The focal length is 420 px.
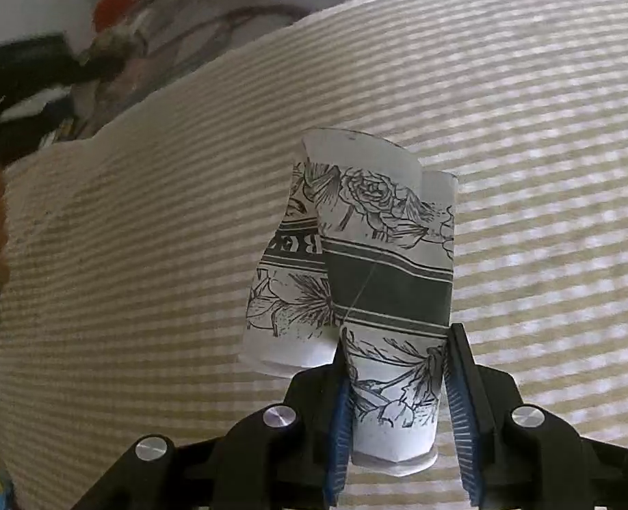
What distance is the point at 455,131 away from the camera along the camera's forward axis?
0.657 feet

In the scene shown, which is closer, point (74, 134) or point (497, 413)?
point (497, 413)

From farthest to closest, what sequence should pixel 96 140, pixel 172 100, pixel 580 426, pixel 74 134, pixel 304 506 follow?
pixel 74 134
pixel 96 140
pixel 172 100
pixel 580 426
pixel 304 506

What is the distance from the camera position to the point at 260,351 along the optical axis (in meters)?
0.113

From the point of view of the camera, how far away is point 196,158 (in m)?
0.295

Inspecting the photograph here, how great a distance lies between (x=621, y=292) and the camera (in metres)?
0.136

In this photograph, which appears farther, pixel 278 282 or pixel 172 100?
pixel 172 100

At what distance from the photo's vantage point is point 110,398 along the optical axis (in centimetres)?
25.7

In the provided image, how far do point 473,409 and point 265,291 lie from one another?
62mm

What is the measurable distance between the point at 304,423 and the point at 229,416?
142 mm

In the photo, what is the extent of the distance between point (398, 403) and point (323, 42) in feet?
0.858

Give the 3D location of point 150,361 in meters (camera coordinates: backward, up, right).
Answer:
(-0.248, -0.067, -0.106)

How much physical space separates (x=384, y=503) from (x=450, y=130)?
0.597 feet

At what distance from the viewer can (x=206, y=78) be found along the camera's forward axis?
1.097 feet

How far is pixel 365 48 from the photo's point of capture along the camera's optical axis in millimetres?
254

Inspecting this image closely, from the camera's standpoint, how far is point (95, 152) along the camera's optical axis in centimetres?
39.1

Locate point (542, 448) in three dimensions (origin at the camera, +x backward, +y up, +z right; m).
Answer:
(-0.061, -0.035, 0.039)

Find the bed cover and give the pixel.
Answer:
(605, 117)
